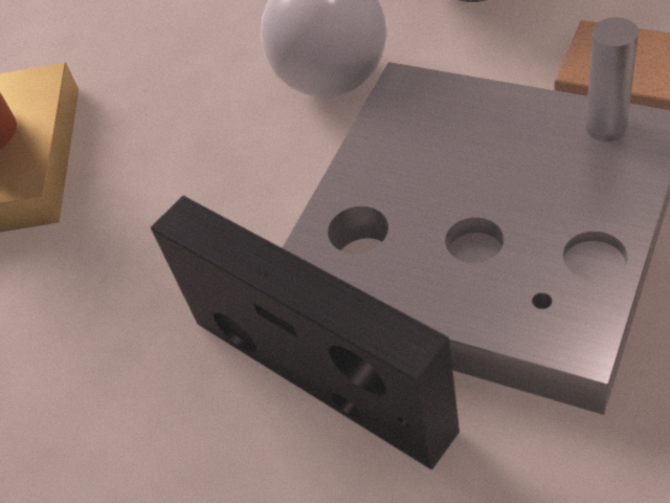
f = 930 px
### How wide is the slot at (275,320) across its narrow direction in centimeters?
0.8

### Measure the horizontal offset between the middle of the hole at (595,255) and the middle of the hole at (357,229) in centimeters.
10.3

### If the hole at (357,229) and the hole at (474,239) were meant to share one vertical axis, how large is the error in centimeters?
5.2

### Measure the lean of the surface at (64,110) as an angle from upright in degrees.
0

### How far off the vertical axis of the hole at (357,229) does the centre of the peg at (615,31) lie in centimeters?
12.6

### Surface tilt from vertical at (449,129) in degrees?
90

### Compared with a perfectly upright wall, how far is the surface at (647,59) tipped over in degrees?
90

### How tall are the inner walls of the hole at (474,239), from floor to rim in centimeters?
1.1

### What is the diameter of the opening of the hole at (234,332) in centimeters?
2.4

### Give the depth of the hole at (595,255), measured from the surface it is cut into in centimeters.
0.7

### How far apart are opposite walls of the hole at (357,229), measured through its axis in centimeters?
2.8

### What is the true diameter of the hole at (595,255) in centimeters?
2.6

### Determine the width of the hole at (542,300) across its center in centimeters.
0.8

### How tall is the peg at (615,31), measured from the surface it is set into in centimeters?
5.6

